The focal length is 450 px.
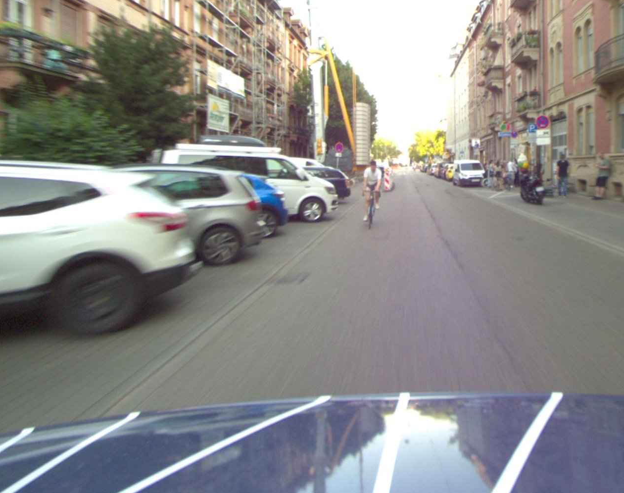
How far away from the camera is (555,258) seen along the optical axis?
6998mm

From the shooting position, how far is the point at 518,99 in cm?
2431

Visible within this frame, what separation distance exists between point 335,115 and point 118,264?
4282 centimetres

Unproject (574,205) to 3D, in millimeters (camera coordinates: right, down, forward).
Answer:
(9412, -1369, 14560)

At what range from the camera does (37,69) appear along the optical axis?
596 inches

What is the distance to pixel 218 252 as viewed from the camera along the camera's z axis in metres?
7.59

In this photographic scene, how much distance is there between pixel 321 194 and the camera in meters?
12.8

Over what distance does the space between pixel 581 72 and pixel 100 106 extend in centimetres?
1897

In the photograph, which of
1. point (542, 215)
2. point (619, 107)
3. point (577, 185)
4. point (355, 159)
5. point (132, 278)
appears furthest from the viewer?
point (355, 159)

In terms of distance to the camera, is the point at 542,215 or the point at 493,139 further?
the point at 493,139

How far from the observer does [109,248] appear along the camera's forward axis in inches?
184

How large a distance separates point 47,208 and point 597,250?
801 cm

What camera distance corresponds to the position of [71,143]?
13981mm

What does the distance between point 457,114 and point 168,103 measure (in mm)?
54736

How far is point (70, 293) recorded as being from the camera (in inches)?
182

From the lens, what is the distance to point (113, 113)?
14775 mm

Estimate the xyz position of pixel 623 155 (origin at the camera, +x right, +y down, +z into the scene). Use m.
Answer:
(10.65, -2.97, 13.31)

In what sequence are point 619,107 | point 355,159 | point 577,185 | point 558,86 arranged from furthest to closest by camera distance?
point 355,159, point 558,86, point 577,185, point 619,107

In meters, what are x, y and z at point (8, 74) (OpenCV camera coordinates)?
(-8.58, -5.16, 14.60)

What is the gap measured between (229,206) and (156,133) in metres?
10.2

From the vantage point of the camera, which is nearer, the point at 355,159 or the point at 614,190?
the point at 614,190

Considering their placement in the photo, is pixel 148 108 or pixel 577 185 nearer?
pixel 148 108

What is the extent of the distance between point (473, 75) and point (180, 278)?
48.6 m
